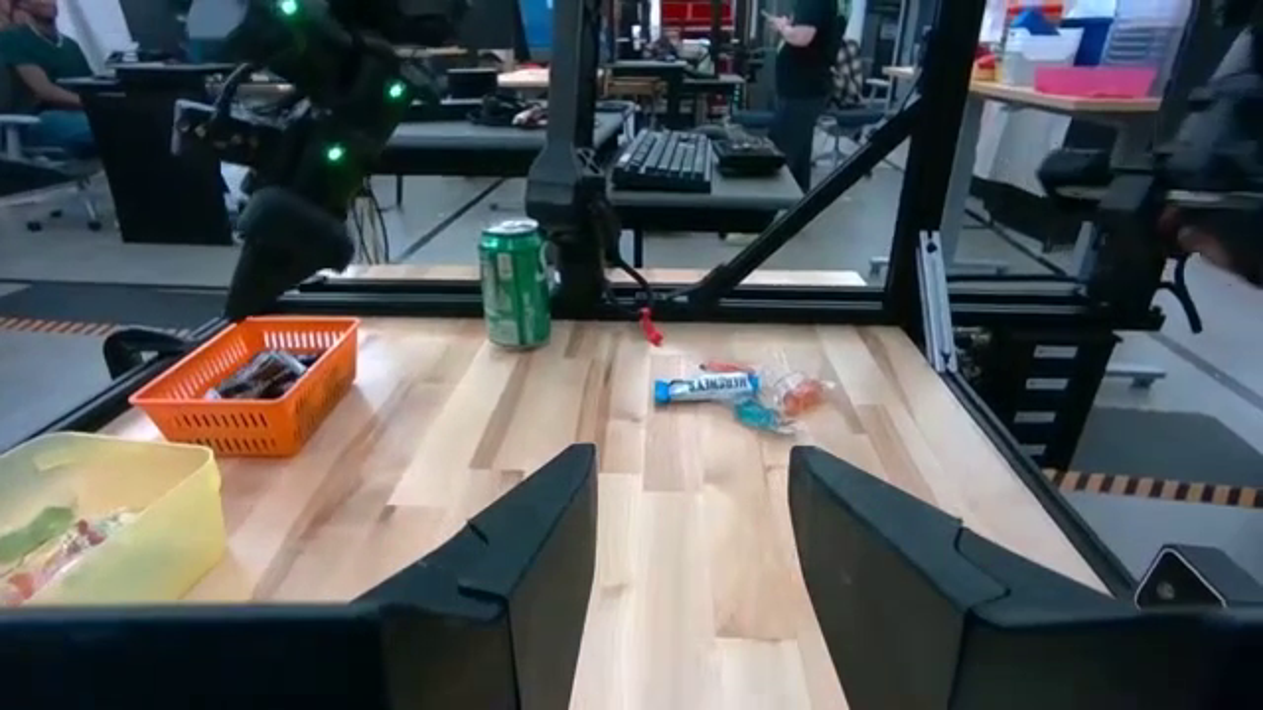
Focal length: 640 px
### How wide is the green can at (510, 245) where the fingers would close on it?
A. 9.7 centimetres
B. 6.3 centimetres
C. 4.1 centimetres
B

### camera to the green can at (510, 245) distance pls
A. 127.2 centimetres
B. 28.5 centimetres
C. 60.2 centimetres
D. 13.5 centimetres
C

### Estimate how far from the lens the yellow tub at (103, 472) is.
A. 63.4 centimetres
B. 101.8 centimetres
C. 39.5 centimetres
D. 163.4 centimetres
C

### What is the longest measurement of the green can at (510, 245)?
A. 12.5 centimetres
B. 25.0 centimetres
A

